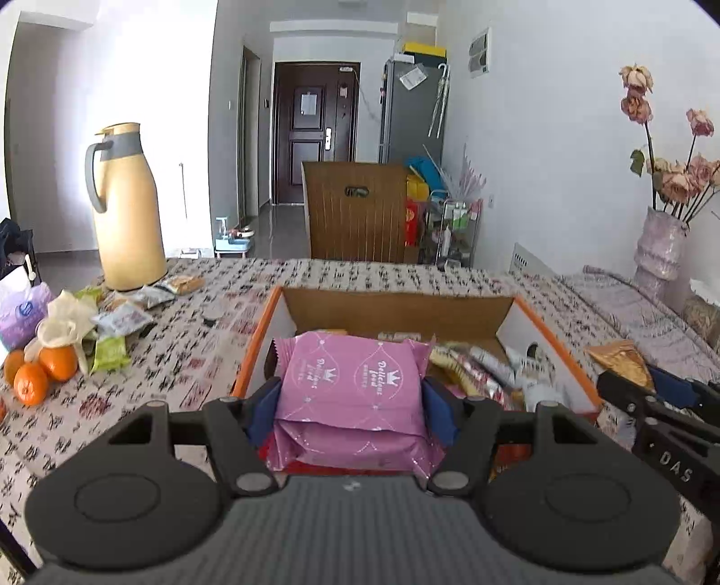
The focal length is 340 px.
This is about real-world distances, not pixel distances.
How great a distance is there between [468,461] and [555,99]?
1.590 metres

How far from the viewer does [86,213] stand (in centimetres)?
242.8

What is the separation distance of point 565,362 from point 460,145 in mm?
2465

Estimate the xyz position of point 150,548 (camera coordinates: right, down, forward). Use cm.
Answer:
(-3.2, 3.9, 3.5)

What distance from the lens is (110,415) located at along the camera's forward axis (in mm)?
278

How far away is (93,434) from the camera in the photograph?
0.822 ft

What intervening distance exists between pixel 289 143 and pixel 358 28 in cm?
190.1

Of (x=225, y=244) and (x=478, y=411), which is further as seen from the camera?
(x=225, y=244)

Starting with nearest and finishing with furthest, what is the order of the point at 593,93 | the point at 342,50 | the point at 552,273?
the point at 593,93
the point at 552,273
the point at 342,50

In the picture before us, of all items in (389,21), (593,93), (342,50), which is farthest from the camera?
(342,50)

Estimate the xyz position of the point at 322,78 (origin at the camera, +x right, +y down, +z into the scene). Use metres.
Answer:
(-0.420, -3.035, 3.854)

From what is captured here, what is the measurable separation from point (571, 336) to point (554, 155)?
3.547 ft

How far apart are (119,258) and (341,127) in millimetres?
4375

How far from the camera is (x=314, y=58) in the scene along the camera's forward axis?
3.663 m

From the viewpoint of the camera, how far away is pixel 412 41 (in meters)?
2.820

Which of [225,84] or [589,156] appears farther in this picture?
[225,84]

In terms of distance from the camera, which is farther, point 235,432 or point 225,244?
point 225,244

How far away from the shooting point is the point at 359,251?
1.232 meters

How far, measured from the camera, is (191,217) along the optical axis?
2546 millimetres

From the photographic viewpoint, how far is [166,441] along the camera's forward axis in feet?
0.228

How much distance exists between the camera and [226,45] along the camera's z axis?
2.160 meters

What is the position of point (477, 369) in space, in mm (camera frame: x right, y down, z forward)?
(126, 70, 323)

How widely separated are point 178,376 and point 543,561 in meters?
0.398
